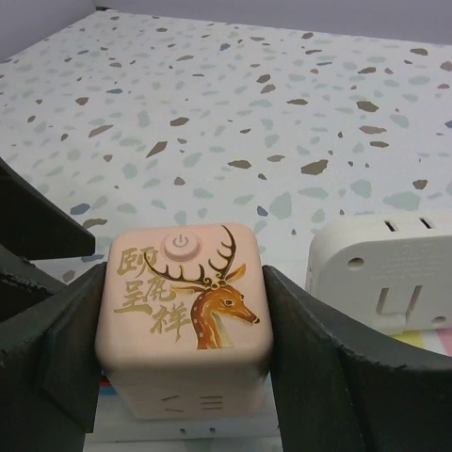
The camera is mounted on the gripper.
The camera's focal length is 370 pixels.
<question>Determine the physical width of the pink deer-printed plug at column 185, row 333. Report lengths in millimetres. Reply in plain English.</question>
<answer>About 57 millimeters.</answer>
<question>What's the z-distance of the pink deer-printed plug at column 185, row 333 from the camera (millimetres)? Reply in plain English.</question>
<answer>It's roughly 119 millimeters from the lens.</answer>
